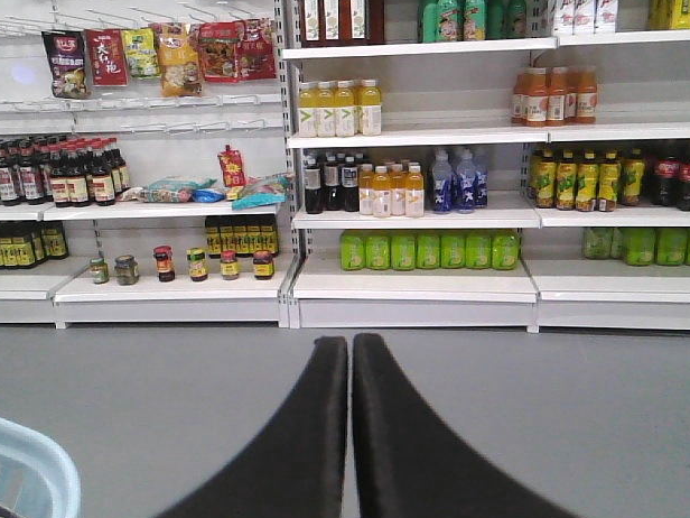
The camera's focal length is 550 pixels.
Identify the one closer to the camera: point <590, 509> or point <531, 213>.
point <590, 509>
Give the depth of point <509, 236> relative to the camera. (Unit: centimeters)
212 centimeters
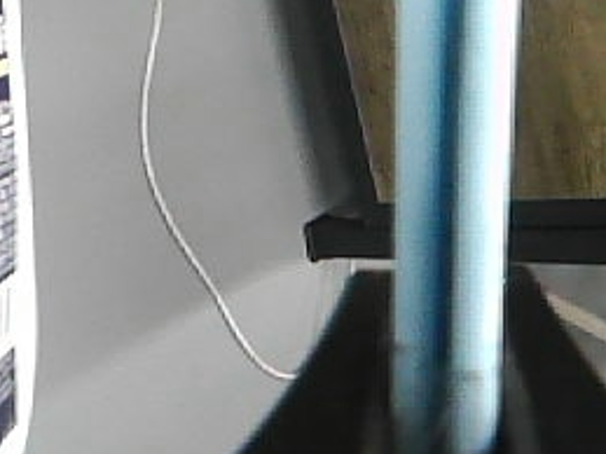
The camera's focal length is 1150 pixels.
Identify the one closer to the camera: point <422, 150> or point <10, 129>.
point <422, 150>
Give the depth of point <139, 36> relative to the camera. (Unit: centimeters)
130 centimeters
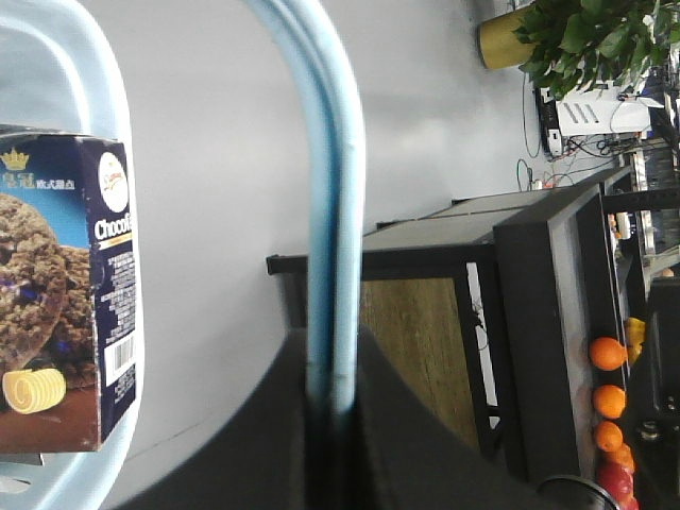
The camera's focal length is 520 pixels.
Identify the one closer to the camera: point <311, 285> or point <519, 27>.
point <311, 285>
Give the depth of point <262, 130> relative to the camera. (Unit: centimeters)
150 centimeters
